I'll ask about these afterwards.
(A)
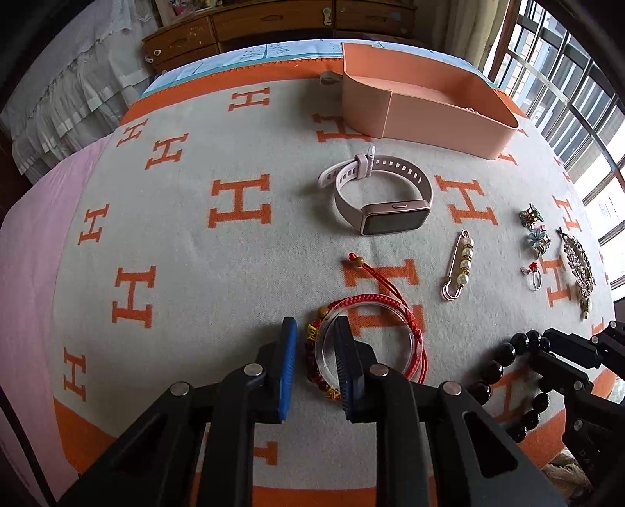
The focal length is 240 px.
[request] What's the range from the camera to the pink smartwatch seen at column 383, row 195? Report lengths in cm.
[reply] 15.6
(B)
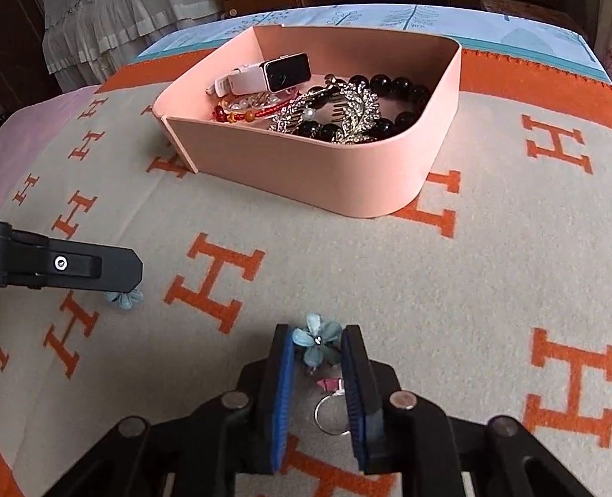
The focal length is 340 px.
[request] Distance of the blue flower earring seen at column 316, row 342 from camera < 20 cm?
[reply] yes
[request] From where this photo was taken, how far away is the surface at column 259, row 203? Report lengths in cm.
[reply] 18.7
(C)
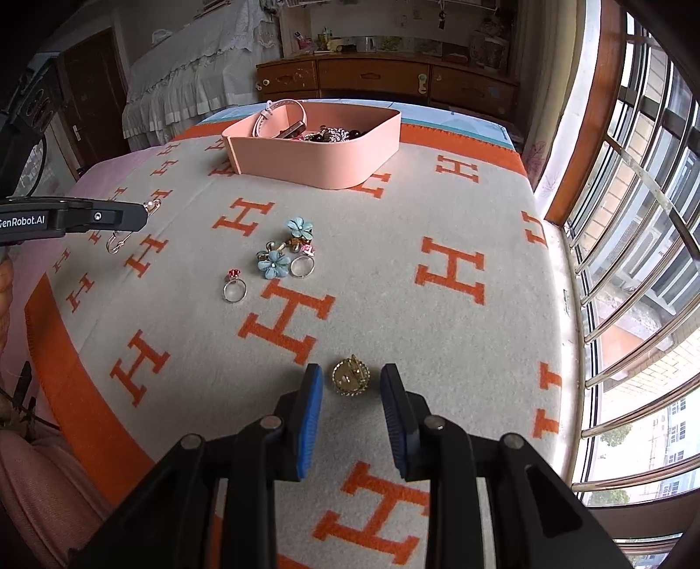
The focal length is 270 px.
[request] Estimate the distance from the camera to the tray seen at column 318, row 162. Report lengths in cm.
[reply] 20.2
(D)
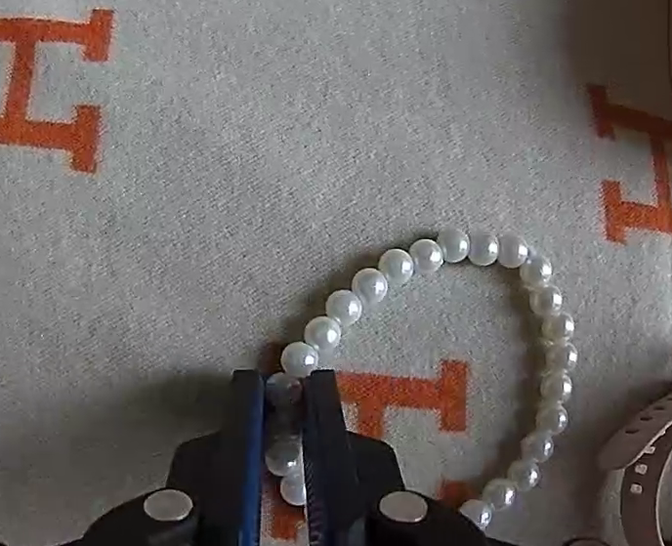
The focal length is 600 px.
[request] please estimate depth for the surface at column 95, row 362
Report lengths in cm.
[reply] 12.4
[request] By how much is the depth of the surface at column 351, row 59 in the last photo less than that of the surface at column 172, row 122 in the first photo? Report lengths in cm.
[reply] 7.0
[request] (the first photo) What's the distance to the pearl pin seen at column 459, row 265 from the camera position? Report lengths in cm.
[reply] 13.5
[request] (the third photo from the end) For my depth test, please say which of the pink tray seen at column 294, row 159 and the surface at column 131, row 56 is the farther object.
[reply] surface at column 131, row 56
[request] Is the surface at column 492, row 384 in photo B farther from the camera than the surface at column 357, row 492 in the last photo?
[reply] yes
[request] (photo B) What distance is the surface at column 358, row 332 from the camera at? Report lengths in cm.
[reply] 11.4
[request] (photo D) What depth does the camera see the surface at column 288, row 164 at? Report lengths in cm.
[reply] 13.6
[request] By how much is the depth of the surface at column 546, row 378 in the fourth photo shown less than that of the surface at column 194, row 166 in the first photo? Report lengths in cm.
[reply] 4.0
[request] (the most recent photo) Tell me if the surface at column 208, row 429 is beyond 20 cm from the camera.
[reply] no
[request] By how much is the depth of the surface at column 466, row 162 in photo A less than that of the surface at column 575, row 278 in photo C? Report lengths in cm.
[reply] 40.4
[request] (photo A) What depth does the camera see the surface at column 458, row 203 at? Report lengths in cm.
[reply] 15.3
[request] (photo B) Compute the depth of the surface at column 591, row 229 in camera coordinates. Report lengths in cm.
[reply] 12.8
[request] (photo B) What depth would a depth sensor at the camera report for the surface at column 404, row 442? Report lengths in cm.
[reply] 6.8
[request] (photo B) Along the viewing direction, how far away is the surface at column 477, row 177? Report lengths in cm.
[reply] 16.2
